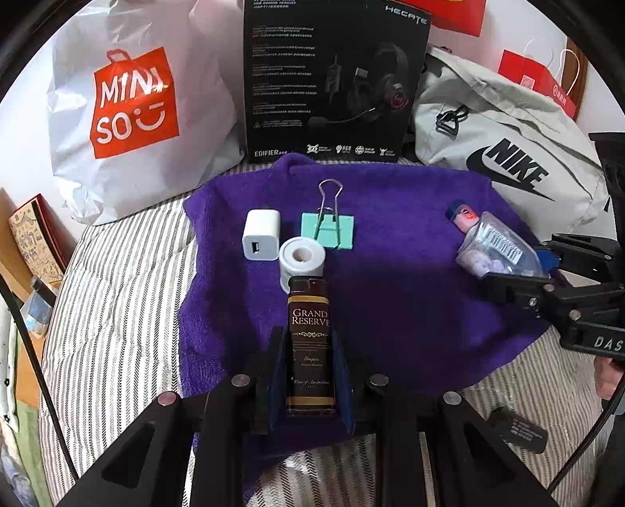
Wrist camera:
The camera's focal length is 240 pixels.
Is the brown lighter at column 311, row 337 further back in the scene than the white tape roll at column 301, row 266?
No
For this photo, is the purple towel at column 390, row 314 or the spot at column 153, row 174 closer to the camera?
The purple towel at column 390, row 314
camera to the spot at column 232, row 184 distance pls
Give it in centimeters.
19.9 cm
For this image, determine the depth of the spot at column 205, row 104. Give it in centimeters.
18.0 cm
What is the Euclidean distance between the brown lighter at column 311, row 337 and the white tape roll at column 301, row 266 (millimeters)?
47 mm
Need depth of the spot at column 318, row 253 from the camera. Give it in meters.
0.153 m
